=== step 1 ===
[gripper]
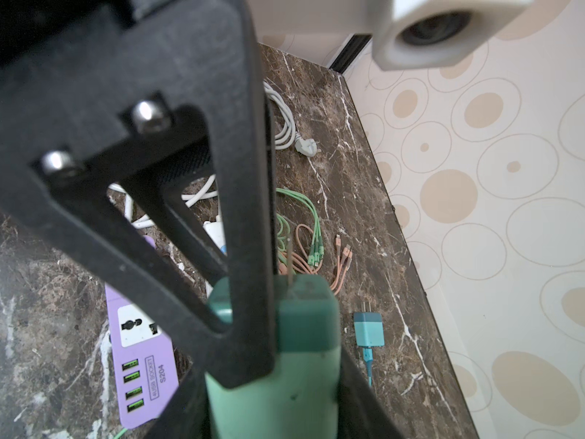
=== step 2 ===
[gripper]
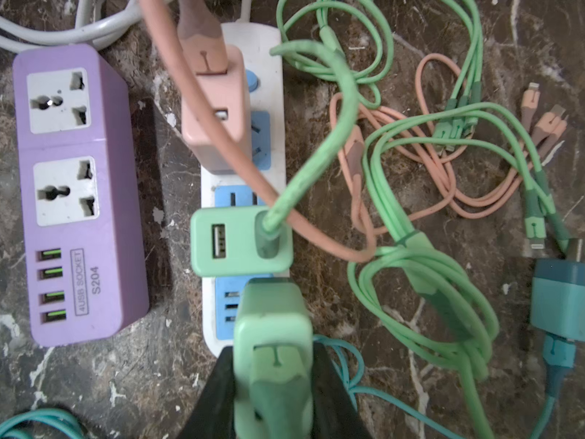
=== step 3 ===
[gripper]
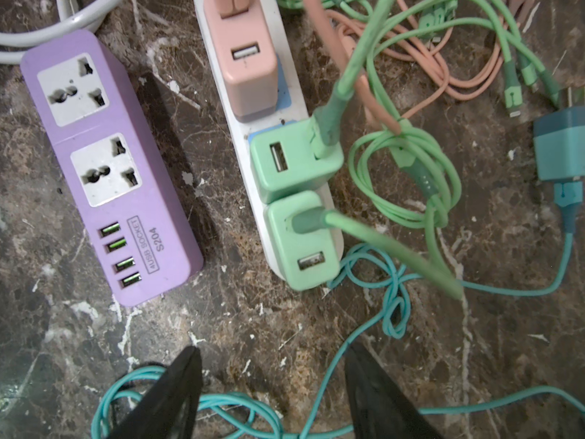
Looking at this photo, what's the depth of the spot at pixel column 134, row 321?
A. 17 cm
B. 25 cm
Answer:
A
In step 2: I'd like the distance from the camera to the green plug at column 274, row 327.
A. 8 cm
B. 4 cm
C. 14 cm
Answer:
A
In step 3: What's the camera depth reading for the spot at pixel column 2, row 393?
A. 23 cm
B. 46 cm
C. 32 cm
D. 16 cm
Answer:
D
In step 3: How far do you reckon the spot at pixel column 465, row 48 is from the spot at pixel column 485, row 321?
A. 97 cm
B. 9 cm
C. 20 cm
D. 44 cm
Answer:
C
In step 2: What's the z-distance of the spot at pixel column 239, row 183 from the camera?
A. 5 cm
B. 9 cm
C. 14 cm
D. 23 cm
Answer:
C
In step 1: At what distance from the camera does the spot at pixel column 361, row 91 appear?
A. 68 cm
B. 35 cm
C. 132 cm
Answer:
A
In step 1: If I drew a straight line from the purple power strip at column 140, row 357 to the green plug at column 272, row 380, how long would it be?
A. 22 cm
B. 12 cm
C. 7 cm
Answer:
A
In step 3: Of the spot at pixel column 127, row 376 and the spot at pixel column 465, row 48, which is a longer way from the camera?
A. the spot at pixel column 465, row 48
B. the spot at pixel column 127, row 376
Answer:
A
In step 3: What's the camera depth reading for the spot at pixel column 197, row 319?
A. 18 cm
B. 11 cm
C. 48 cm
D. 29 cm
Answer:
A
